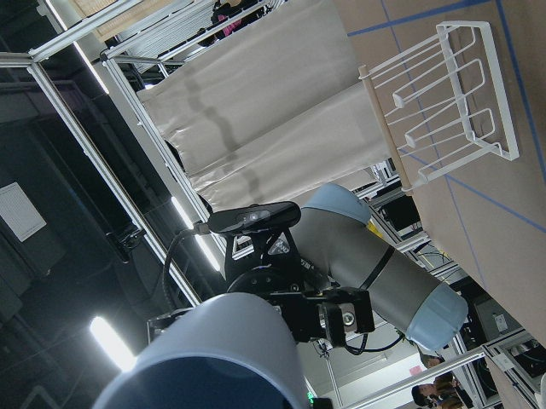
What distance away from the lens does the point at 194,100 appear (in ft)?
6.160

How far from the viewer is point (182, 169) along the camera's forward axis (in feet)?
6.591

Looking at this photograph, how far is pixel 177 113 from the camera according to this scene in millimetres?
1895

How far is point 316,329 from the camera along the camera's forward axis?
0.994 ft

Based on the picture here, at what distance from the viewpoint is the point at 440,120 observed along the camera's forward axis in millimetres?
873

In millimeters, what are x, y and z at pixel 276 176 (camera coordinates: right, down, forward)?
(18, -135, 2007)

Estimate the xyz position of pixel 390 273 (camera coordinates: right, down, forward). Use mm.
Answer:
(132, 80, 445)

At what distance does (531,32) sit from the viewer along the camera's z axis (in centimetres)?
48.0

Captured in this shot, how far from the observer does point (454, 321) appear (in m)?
0.431

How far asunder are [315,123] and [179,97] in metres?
0.659

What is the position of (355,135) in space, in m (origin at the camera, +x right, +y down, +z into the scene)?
(0.404, -0.336, 1.939)

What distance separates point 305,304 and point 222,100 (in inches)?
66.88

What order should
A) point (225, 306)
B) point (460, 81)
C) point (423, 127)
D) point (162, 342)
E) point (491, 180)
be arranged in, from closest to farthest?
point (162, 342), point (225, 306), point (460, 81), point (491, 180), point (423, 127)

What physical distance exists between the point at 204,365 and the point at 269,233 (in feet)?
0.552

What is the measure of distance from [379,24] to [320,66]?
0.909 m

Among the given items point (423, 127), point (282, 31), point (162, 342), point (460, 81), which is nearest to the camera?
point (162, 342)

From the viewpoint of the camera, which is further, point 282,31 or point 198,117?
point 198,117

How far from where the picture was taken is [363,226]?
1.546 ft

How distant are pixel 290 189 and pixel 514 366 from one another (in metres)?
1.225

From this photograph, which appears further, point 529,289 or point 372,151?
point 372,151

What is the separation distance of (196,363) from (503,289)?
3.373 ft

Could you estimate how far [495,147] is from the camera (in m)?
0.691

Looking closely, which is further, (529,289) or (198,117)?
(198,117)
